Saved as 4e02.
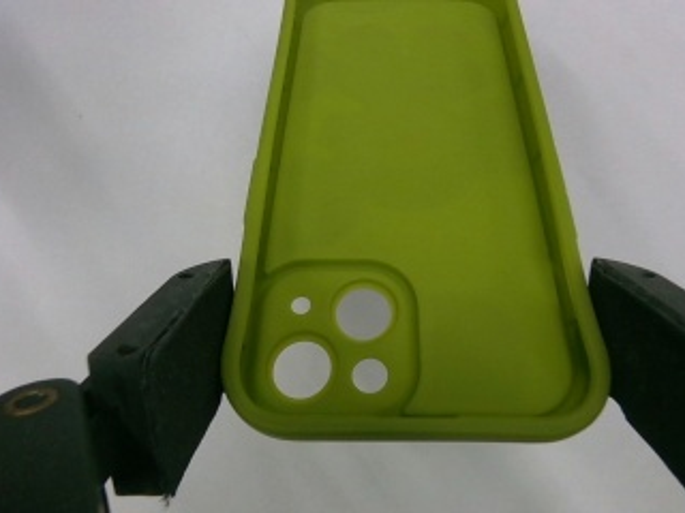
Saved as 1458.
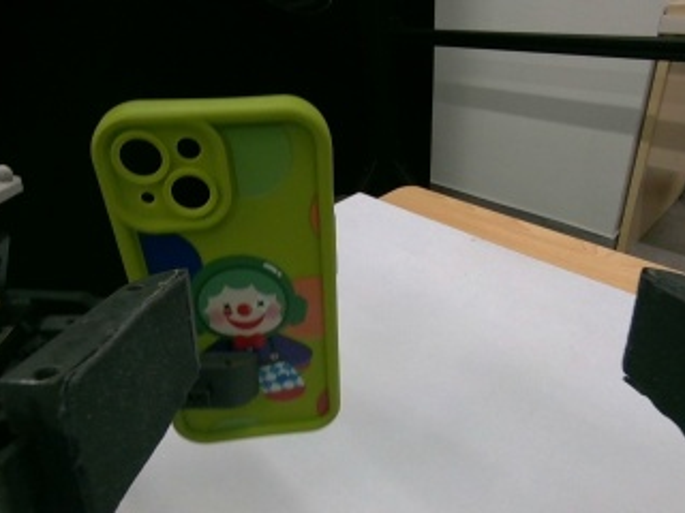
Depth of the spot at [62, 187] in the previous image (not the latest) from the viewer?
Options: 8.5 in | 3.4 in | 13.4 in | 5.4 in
8.5 in
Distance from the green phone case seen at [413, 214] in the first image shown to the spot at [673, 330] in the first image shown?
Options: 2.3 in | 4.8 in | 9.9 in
2.3 in
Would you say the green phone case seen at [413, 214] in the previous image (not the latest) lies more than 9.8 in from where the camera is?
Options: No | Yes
No
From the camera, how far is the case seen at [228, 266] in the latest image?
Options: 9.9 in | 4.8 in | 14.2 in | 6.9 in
6.9 in
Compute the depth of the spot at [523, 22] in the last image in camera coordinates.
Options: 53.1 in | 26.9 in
53.1 in
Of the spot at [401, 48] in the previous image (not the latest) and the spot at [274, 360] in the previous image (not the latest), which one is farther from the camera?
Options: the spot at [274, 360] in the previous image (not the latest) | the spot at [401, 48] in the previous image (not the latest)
the spot at [401, 48] in the previous image (not the latest)
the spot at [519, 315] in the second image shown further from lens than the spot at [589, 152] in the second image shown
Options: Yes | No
No
